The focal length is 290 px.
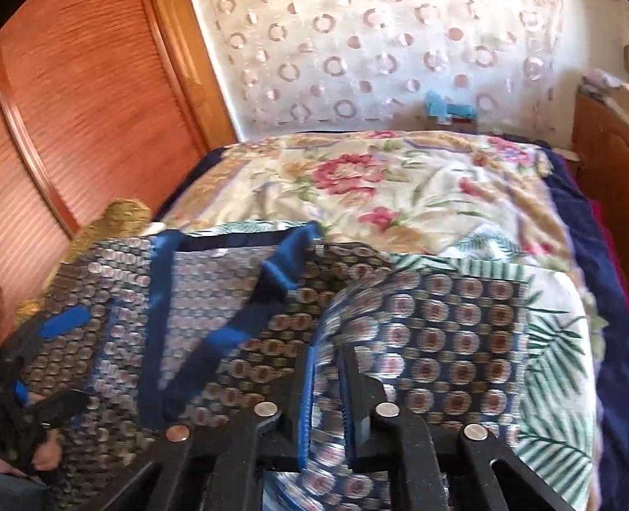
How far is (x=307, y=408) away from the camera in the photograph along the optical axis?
0.248 feet

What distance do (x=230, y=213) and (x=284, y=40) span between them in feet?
4.50

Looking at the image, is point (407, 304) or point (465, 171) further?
point (465, 171)

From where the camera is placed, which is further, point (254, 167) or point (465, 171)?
point (254, 167)

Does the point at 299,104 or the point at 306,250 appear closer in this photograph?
the point at 306,250

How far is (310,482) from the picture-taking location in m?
0.13

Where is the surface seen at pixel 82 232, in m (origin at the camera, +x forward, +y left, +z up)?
(0.392, 0.415, 0.052)

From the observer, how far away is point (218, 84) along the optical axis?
1786 millimetres

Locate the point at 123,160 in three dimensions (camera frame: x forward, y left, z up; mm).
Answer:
(802, 663, 345)

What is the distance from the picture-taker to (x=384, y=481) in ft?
0.40

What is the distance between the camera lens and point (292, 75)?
162.6 centimetres

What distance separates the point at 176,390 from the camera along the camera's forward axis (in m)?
0.20

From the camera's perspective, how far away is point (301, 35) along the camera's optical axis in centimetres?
140.0

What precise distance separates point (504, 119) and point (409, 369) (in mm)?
1801

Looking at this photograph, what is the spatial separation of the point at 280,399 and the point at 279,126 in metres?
2.12

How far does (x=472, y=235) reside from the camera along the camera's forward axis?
22.90 inches

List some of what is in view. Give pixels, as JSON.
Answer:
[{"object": "shirt", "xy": [444, 317]}]

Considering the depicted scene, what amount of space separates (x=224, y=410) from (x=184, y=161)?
44.67 inches
